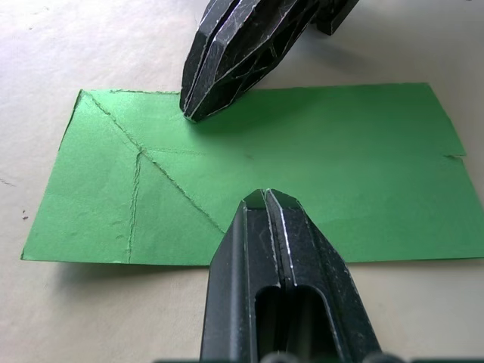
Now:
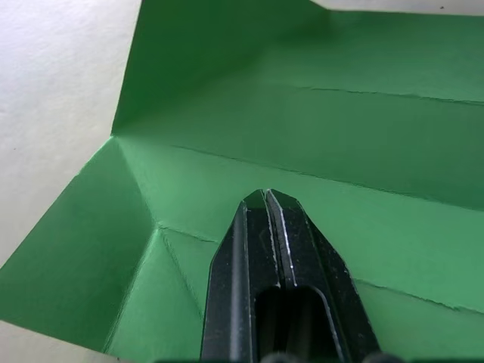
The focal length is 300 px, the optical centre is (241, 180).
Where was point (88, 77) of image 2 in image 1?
out of view
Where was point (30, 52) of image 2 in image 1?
out of view
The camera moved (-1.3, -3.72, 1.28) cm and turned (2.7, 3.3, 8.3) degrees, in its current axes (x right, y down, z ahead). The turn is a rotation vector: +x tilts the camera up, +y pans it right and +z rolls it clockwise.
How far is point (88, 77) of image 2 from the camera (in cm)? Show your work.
In image 1: out of view, so can't triangulate
Estimated depth ~ 15.3 cm
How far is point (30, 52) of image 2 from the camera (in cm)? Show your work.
In image 1: out of view, so can't triangulate
Estimated depth ~ 16.4 cm
